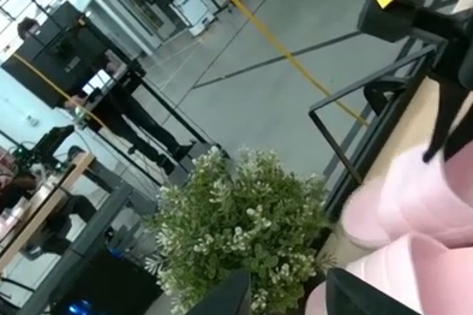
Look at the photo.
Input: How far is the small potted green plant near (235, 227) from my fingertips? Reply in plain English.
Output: Around 22.6 centimetres to the small potted green plant near (235, 227).
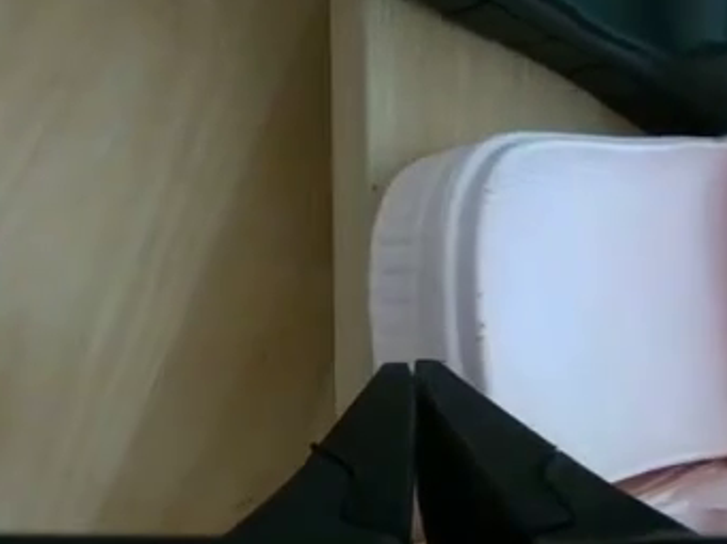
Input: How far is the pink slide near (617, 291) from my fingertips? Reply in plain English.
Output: Around 8.2 centimetres to the pink slide near (617, 291).
